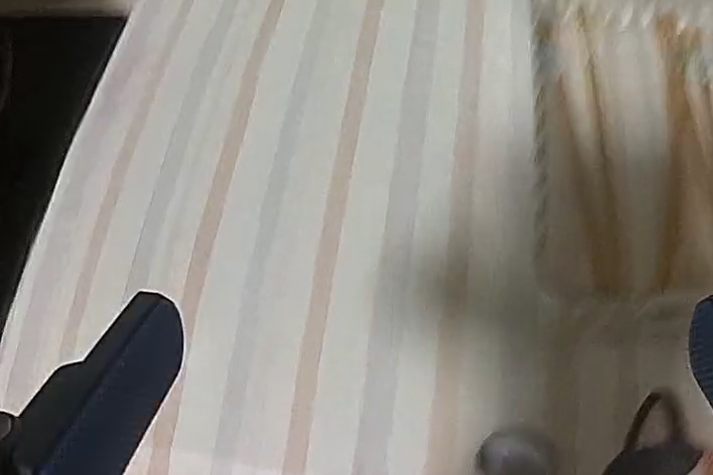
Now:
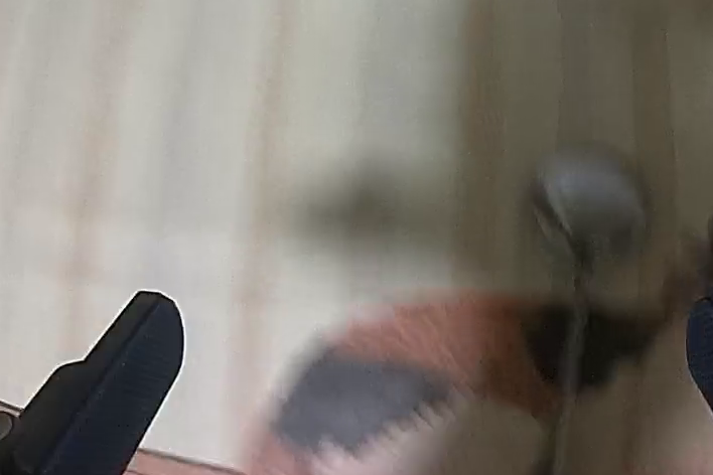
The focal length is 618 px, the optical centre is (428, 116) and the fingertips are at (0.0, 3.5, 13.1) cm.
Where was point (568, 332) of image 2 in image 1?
out of view
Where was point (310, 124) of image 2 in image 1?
[330, 383]
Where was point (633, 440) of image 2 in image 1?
out of view
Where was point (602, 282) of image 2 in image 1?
out of view
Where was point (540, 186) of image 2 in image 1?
[482, 452]
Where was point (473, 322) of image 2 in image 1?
out of view
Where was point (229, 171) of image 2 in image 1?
[270, 425]
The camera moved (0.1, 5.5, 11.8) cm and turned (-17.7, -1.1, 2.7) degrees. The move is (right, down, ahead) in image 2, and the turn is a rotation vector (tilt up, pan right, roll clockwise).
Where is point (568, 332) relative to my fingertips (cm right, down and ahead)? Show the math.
Match in image 1: out of view, so can't triangulate
Depth by eye ≈ 19.8 cm
Right of the camera ≈ 4.8 cm
Down from the camera ≈ 7.4 cm
Offset = (right, down, depth) - fingertips = (4.8, 7.4, 19.8) - (0.0, 3.5, 13.1) = (4.8, 3.9, 6.7) cm
Between the fingers? no
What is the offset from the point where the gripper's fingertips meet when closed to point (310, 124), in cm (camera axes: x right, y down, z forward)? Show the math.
Match in image 1: (330, 383)
Lens distortion: too large to triangulate
Depth by eye ≈ 22.7 cm
Right of the camera = (x - centre x) · depth / focal length = (310 - 428) · 22.7 / 618 = -4.3 cm
Down from the camera = (y - centre y) · depth / focal length = (124 - 116) · 22.7 / 618 = 0.3 cm
Offset = (right, down, depth) - fingertips = (-4.3, 0.3, 22.7) - (0.0, 3.5, 13.1) = (-4.3, -3.2, 9.6) cm
Between the fingers? no
